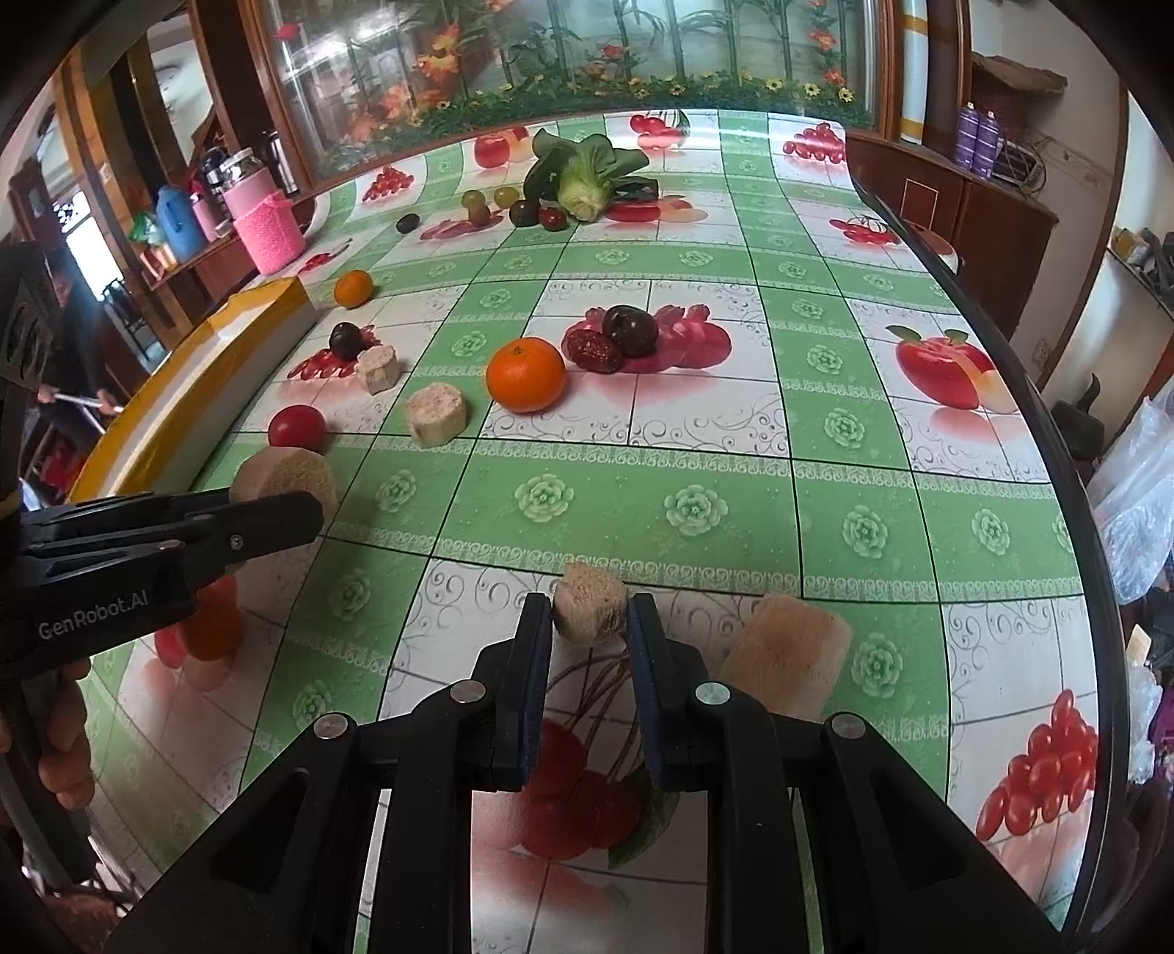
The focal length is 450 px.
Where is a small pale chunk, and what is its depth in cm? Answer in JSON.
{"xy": [589, 613], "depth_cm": 11.7}
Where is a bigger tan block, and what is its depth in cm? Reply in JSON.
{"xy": [786, 665], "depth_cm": 9.8}
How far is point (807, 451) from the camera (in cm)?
16.9
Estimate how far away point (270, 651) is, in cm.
14.6
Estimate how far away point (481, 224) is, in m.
0.370
